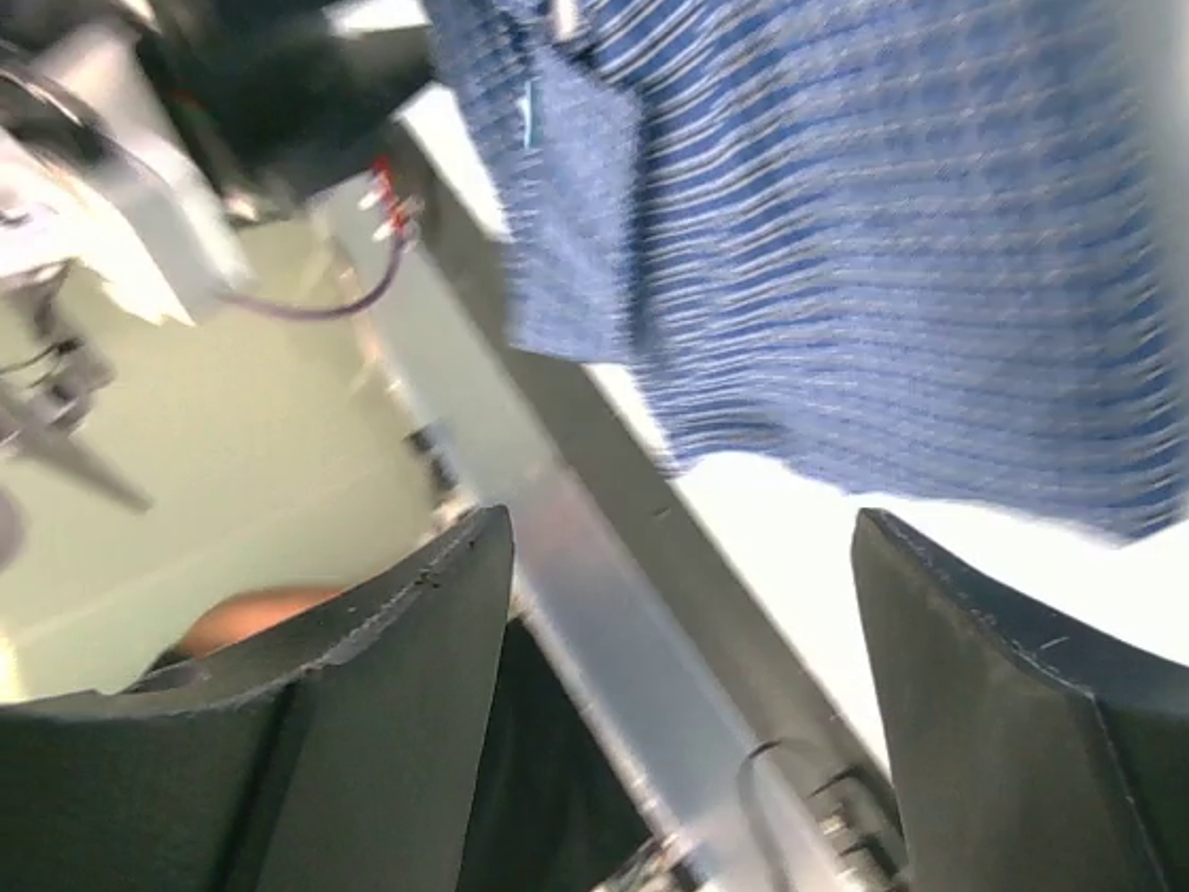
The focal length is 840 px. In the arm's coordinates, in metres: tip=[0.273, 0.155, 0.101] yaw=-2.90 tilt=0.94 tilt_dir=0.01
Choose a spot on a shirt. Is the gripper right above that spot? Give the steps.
Shirt: at (892, 190)
Going straight down, the gripper lands at: (1007, 320)
Error right in the picture: about -0.038 m
Error up in the picture: about 0.018 m
Picture right, in the arm's axes = (cos(yaw), sin(yaw)) = (cos(-2.90), sin(-2.90)) = (-0.971, -0.239)
Picture up, in the arm's axes = (-sin(yaw), cos(yaw)) = (0.239, -0.971)
Move = error right * picture right + error up * picture up = -0.038 * (-0.971, -0.239) + 0.018 * (0.239, -0.971) = (0.041, -0.008) m
New position = tip + move = (0.273, 0.155) + (0.041, -0.008) = (0.314, 0.147) m
Distance to move = sqrt(0.041^2 + (-0.008)^2) = 0.042 m
Lined up (within 0.02 m)? 0.042 >= 0.02, so no
